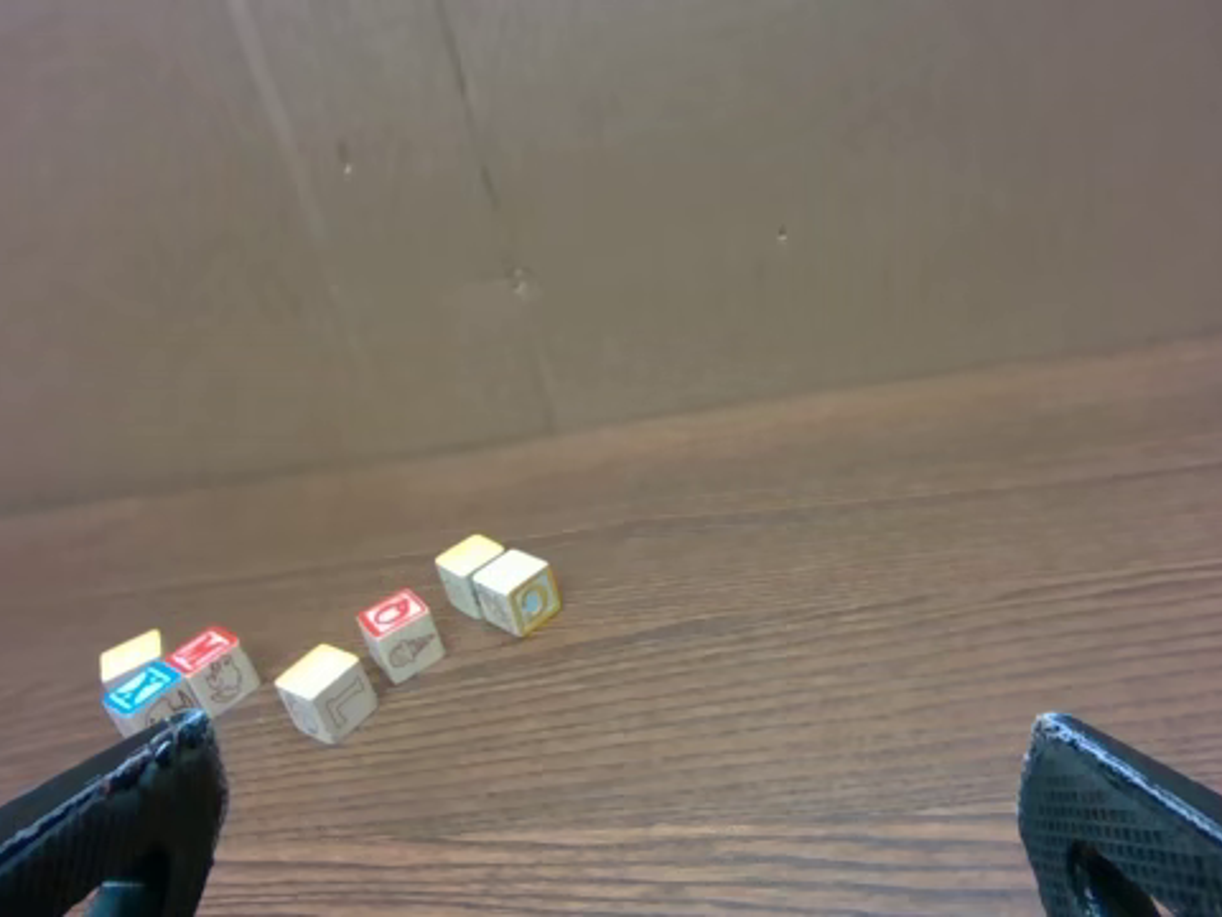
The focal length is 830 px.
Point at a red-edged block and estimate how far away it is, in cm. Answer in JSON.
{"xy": [212, 663], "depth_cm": 41.7}
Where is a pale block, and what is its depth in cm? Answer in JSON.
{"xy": [327, 691], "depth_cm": 37.8}
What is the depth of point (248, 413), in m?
0.693
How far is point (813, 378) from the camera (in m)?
0.615
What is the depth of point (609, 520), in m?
0.517
